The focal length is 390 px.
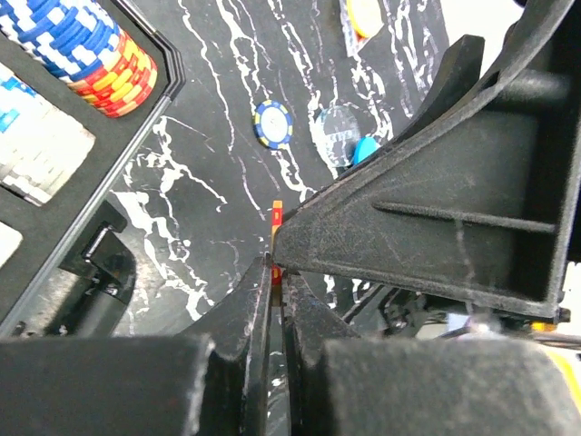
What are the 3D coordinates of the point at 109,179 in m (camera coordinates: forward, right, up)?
(0.181, -0.085, 0.018)

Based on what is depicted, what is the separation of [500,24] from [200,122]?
0.51 metres

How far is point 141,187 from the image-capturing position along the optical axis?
0.24 metres

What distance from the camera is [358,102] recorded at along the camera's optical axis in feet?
1.35

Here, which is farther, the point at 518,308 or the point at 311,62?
the point at 311,62

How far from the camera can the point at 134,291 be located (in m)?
0.24

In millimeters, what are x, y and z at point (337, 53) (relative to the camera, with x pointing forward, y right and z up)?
(388, 46, 162)

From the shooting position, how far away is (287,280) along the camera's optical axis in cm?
11.9

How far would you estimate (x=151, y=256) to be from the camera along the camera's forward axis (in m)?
0.25

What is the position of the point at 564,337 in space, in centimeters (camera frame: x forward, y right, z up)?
(38.1, 26.5, -11.6)

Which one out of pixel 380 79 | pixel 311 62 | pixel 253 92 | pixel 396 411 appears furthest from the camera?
pixel 380 79

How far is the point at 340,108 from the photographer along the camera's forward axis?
38.2 cm

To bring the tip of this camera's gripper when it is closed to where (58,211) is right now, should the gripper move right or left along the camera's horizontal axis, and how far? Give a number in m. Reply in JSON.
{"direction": "left", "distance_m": 0.094}

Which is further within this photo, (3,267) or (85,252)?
(85,252)

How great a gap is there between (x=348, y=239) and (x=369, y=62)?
1.170 feet

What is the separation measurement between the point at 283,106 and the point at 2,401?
1.063 feet

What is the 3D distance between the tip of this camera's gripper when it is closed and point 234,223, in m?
0.15

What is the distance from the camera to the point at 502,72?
0.357 feet

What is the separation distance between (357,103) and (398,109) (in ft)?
0.28

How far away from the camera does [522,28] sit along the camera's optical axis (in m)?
0.11

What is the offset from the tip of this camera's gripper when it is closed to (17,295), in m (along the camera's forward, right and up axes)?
(0.005, -0.104, -0.012)

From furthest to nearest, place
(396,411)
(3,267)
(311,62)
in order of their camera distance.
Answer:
(311,62) → (3,267) → (396,411)

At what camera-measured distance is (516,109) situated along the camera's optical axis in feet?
0.37

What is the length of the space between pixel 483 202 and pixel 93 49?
0.542 feet

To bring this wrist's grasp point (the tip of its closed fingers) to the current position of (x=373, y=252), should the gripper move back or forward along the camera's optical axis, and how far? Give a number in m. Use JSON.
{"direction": "back", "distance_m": 0.028}

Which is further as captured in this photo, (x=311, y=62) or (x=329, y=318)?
(x=311, y=62)

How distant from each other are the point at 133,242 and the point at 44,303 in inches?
2.41
